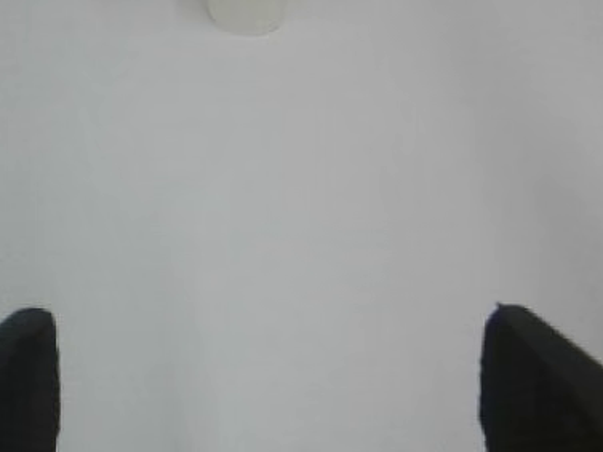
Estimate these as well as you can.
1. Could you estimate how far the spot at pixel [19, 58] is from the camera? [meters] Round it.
The camera is 0.48 m from the spot at pixel [19, 58].
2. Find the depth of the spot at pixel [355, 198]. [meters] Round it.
Close to 0.45 m.
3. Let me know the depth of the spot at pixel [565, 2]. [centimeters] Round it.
56 cm.
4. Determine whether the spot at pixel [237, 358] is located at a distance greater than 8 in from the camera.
yes
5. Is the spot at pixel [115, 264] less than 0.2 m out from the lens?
no
